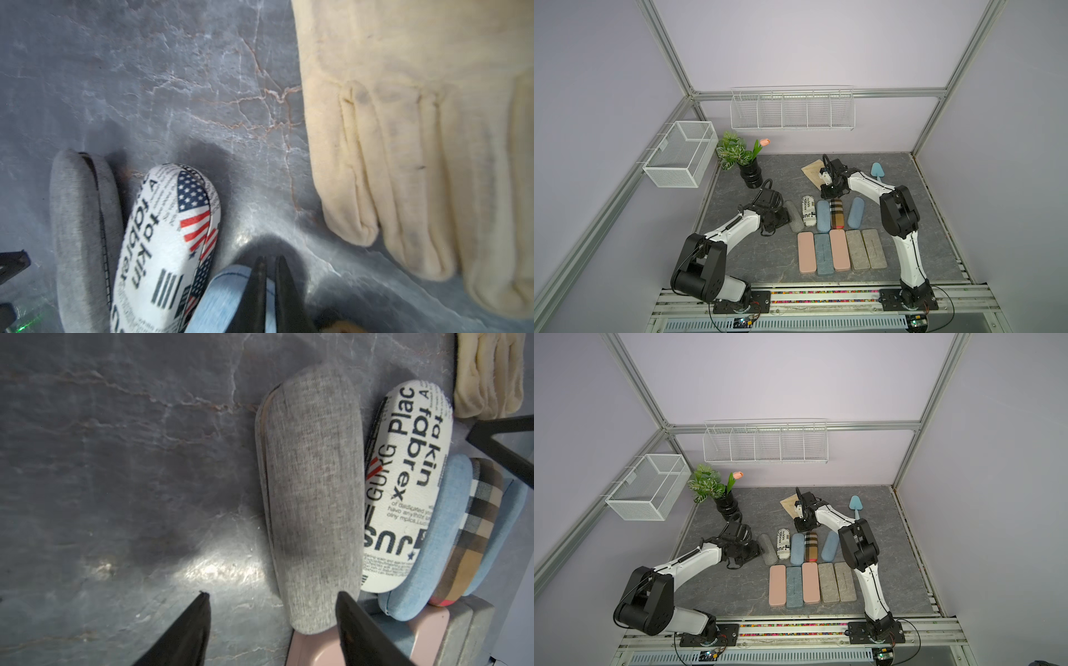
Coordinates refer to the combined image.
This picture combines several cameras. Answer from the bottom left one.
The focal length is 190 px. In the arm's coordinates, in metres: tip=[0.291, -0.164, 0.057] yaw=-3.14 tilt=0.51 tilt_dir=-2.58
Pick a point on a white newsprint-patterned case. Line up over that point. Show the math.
White newsprint-patterned case: at (404, 471)
Going straight down, the gripper lands at: (243, 561)
Error right in the picture: about 0.107 m
Error up in the picture: about 0.059 m
Picture right, in the arm's axes = (cos(yaw), sin(yaw)) = (cos(-3.14), sin(-3.14)) = (-1.000, -0.002)
Picture up, in the arm's axes = (-sin(yaw), cos(yaw)) = (0.002, -1.000)
Move = error right * picture right + error up * picture up = 0.107 * (-1.000, -0.002) + 0.059 * (0.002, -1.000) = (-0.107, -0.059) m
Goal = tip + move = (0.291, -0.164) + (-0.107, -0.059) = (0.184, -0.223) m
Distance to move = sqrt((-0.107)^2 + (-0.059)^2) = 0.122 m
Already lined up (within 0.02 m)? 0.122 >= 0.02, so no
